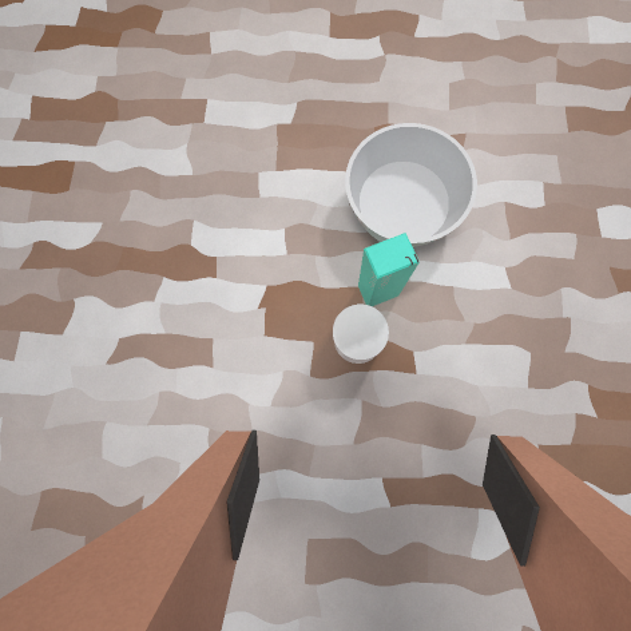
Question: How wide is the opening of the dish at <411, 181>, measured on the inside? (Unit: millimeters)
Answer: Approximately 68 millimetres.

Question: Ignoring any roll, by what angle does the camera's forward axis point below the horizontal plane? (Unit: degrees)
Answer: Approximately 79 degrees.

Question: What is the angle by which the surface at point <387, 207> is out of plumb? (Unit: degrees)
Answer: Approximately 90 degrees.

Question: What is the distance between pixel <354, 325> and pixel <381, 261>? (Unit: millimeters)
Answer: Approximately 42 millimetres.

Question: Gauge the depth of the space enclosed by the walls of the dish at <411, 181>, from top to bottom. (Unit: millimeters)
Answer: Approximately 24 millimetres.

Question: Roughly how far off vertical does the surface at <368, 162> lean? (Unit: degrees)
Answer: Approximately 16 degrees.

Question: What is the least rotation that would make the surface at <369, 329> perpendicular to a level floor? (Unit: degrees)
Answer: Approximately 90 degrees.

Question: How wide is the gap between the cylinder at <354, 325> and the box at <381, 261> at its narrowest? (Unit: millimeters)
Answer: Approximately 5 millimetres.

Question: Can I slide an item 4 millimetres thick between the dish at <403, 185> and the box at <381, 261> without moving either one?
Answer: Yes.

